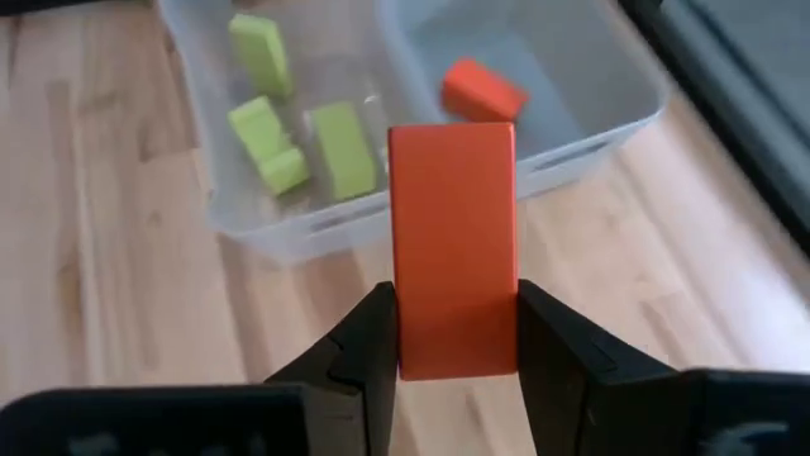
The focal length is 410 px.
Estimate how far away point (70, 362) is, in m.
0.253
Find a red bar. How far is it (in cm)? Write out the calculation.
Position in the image: (453, 217)
Edges: (451, 124), (456, 376)
Apparent span = √((456 - 451)² + (376 - 124)²) = 252 px
True span ≈ 5.9 cm
Depth = focal length × true span / apparent span = 410 × 5.9 / 252 = 9.6 cm
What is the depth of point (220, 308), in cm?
27.2
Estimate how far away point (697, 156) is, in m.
0.345
